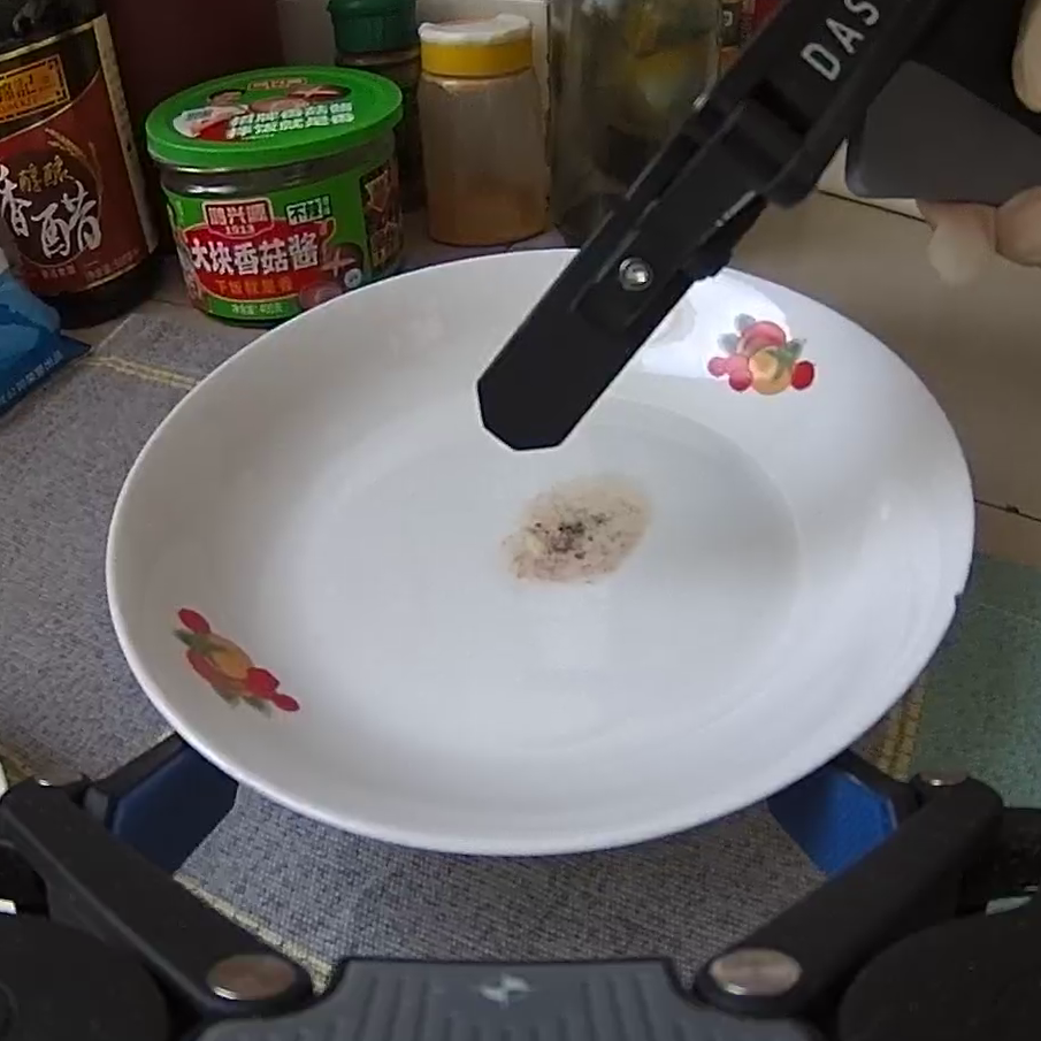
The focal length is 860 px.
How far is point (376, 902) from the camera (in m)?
0.163
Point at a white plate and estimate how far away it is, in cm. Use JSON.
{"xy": [324, 508], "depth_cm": 19.4}
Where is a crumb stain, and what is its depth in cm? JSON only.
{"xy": [580, 529], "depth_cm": 19.5}
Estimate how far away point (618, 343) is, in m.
0.139
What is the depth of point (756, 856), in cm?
16.7
